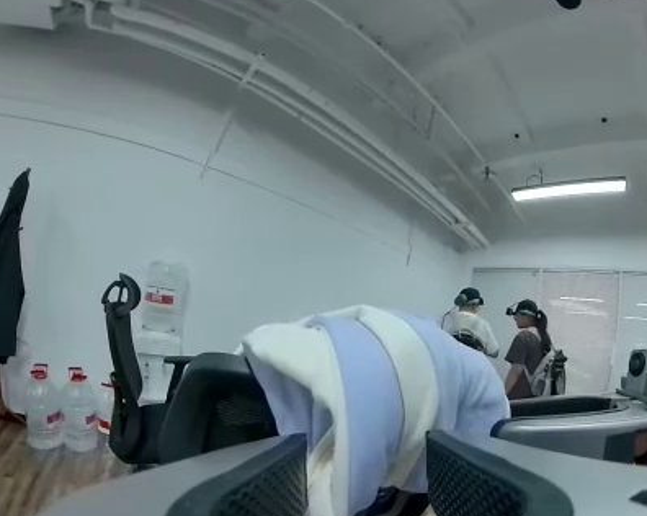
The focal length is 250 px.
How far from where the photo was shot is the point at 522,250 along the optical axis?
9.173ft

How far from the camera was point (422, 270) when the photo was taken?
307.8 centimetres

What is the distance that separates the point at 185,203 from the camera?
1753mm

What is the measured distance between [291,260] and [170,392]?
4.416ft

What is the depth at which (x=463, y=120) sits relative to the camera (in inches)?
97.15

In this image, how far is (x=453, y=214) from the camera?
2.786 metres

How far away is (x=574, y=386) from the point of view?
168.3cm

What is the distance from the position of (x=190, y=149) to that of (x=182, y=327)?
129.9 cm

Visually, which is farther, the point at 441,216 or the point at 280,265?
the point at 441,216

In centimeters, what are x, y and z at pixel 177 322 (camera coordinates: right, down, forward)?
(-97.8, 38.6, 151.5)

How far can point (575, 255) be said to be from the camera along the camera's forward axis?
7.090 feet

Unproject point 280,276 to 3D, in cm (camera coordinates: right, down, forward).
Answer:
(-36.4, 15.2, 208.7)

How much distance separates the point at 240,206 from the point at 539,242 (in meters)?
3.554

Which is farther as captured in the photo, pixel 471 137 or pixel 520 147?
pixel 471 137

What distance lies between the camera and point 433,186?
2406mm

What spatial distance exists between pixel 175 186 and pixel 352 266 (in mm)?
1670

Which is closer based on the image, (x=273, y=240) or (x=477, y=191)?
(x=273, y=240)
